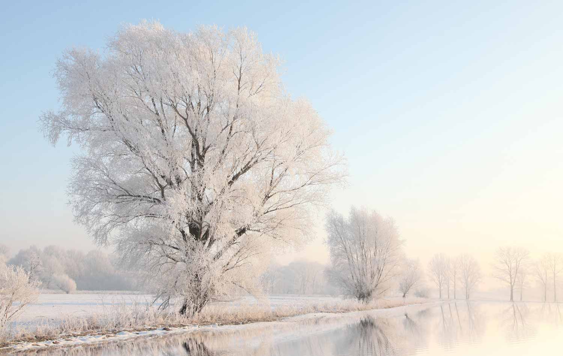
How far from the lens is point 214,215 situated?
14.4m

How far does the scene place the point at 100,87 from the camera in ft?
47.7

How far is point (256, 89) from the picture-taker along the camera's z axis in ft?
55.2

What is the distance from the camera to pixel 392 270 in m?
38.8

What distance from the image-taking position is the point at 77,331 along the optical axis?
10.9 metres

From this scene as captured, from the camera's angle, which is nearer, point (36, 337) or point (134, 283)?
point (36, 337)

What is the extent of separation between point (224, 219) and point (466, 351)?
29.5 ft

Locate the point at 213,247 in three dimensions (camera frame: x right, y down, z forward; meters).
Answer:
(-2.62, 2.67, 15.46)

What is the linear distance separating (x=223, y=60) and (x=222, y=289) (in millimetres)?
8965

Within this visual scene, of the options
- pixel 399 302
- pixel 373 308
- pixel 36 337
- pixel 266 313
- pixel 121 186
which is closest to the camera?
pixel 36 337

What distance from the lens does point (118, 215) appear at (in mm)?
15094

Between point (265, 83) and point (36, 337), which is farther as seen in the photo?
point (265, 83)

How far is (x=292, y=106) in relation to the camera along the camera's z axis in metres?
16.3

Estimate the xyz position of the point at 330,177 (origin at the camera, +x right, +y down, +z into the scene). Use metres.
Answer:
(2.08, -0.02, 16.98)

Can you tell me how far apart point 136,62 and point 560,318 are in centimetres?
2181

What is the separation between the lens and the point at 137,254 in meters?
15.2

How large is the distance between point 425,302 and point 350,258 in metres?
19.8

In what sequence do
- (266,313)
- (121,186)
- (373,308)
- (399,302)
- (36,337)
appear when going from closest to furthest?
(36,337)
(121,186)
(266,313)
(373,308)
(399,302)

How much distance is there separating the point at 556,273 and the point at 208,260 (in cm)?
7440

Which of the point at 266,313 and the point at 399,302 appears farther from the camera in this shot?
the point at 399,302

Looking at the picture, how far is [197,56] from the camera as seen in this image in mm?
15844

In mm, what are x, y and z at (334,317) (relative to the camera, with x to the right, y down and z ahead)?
(2654, 6987, 20016)

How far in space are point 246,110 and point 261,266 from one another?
6378 mm
